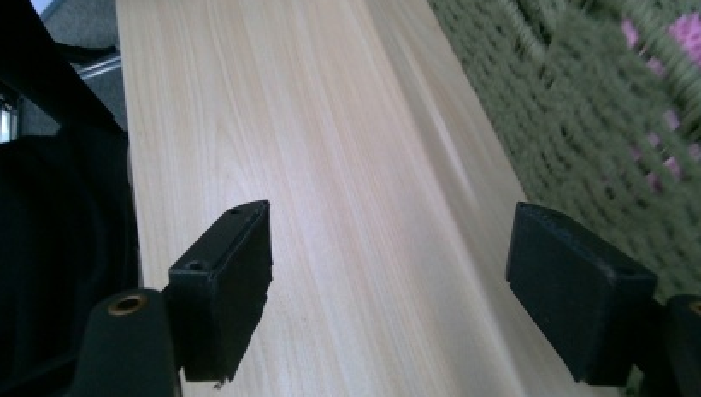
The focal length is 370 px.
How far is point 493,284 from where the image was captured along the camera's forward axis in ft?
0.66

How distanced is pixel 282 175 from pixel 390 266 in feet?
0.30

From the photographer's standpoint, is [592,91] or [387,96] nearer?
[592,91]

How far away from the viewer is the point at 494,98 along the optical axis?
21.1 cm

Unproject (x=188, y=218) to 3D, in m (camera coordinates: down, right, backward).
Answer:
(0.013, -0.106, -0.246)

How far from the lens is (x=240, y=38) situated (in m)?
0.29

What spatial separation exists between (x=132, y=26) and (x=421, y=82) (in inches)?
9.85

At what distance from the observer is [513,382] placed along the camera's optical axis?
18.6 centimetres

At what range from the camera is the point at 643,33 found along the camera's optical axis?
10.7cm

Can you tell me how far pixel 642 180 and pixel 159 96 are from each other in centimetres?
30.0

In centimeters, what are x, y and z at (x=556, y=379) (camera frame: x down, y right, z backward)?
(9.0, 10.3, -18.3)

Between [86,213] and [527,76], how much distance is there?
1.168 feet

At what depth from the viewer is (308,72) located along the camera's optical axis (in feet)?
0.88

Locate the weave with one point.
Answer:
[686,31]

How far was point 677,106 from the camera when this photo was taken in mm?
103

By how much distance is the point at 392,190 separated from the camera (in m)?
0.23

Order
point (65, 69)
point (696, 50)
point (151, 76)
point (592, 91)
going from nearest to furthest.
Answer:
point (592, 91) → point (696, 50) → point (151, 76) → point (65, 69)

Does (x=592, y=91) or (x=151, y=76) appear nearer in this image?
(x=592, y=91)
